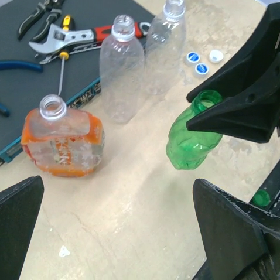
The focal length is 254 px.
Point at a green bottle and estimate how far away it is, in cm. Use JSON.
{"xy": [191, 142], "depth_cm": 30.7}
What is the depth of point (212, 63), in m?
0.580
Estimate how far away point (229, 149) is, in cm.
50.0
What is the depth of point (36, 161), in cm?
41.2
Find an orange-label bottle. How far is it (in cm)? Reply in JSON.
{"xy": [62, 142], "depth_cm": 35.2}
